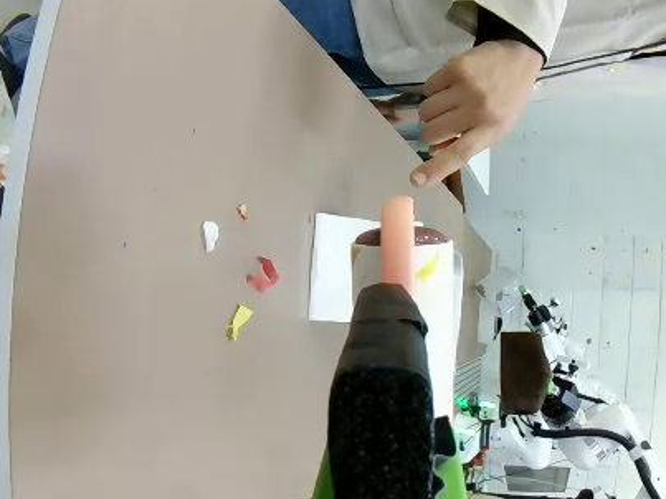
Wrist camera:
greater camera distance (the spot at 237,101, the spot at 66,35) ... The spot at 237,101.
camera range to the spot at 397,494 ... 10.3 centimetres.
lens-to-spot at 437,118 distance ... 47.7 centimetres.
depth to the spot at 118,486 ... 31.0 centimetres.
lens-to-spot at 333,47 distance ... 80.0 centimetres.
